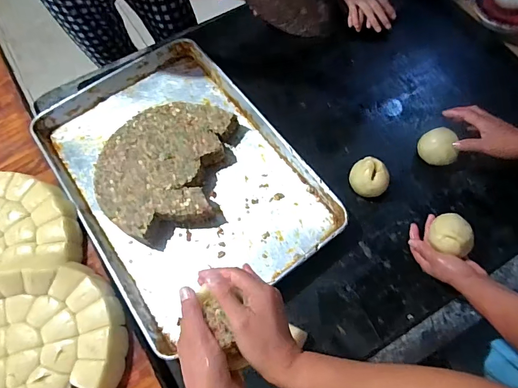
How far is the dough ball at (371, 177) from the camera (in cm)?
73.5
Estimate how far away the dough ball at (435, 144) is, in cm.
75.7
